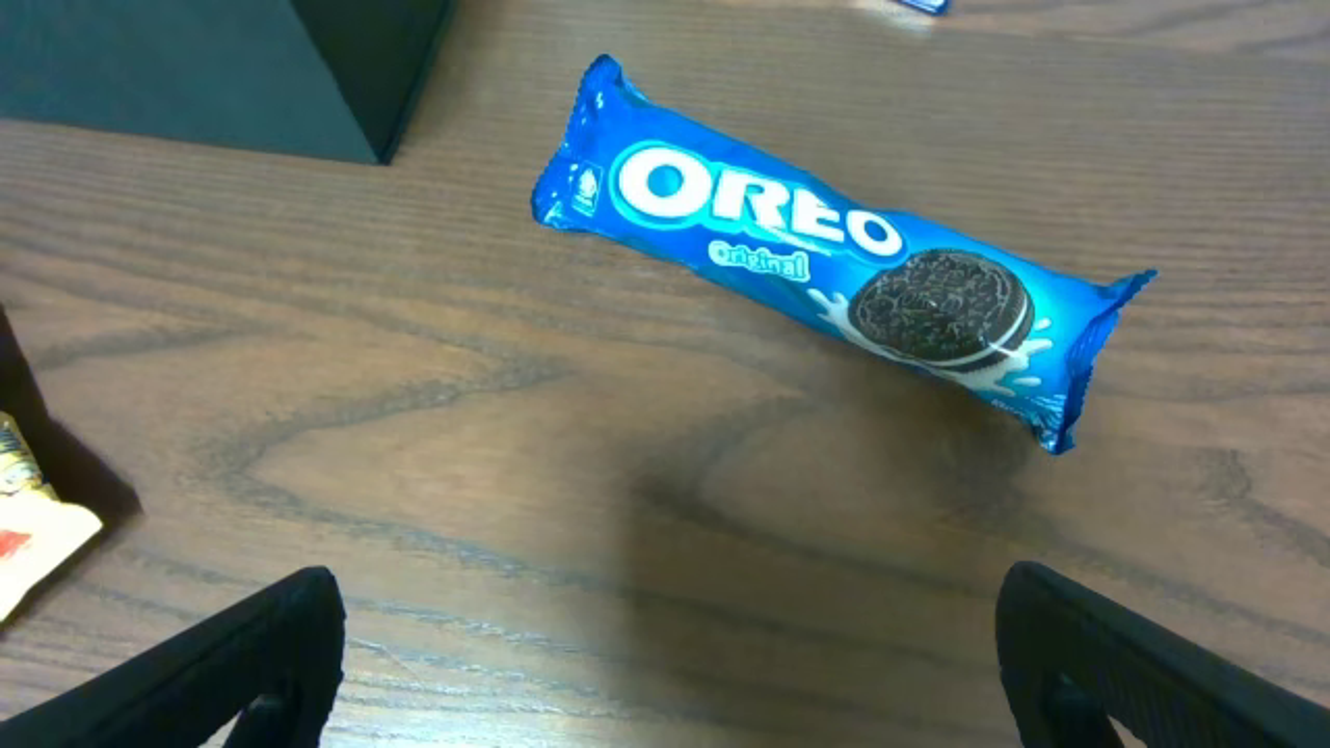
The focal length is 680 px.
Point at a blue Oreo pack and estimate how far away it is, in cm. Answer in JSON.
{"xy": [959, 310], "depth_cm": 18.5}
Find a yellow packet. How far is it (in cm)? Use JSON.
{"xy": [48, 526], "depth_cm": 18.6}
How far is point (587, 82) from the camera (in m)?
0.214
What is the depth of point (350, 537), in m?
0.200
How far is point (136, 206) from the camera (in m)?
0.248
